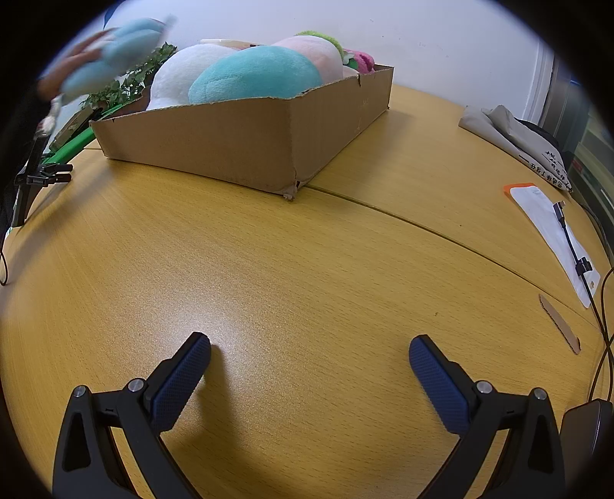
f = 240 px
Q1. How far off is the box at (245,146) from the spot at (334,248), in centimetres?
A1. Approximately 10 cm.

Q2. How far does the box at (245,146) lie from the point of view of this shot, in centimetres?
A2. Roughly 16 cm.

Q3. Tell me the distance from the viewpoint to the spot at (370,109). Answer in centimetres.
A3. The camera is 26 cm from the spot at (370,109).

Q4. Could you work out the distance between the spot at (370,109) and the spot at (131,291), in centimetres?
A4. About 34 cm, straight-line.

Q5. Could you estimate how far the spot at (131,291) is from the camera, in centimetres?
A5. Estimated at 13 cm.

Q6. What's the depth of the spot at (234,128) in this frame, in centimetres?
A6. I'd estimate 15 cm.

Q7. Checking: how far is the spot at (315,291) from the spot at (358,283), in centimetres?
A7. Approximately 3 cm.

Q8. Measure how far the spot at (234,128) and the spot at (321,451) are from each other. Answer in centimetres.
A8. Best guess: 21 cm.

